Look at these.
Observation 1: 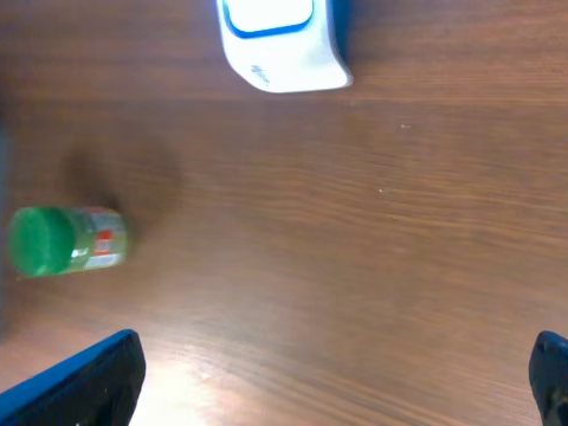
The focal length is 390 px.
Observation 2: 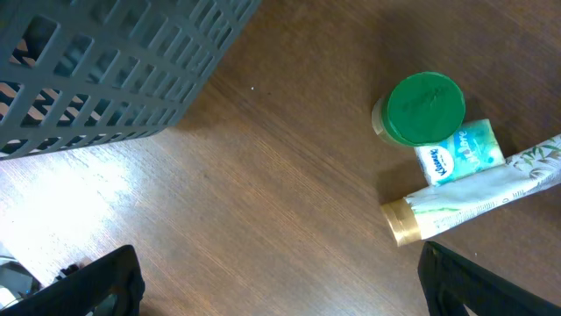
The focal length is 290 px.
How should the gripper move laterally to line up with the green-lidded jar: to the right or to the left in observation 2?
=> right
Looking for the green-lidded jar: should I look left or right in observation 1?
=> left
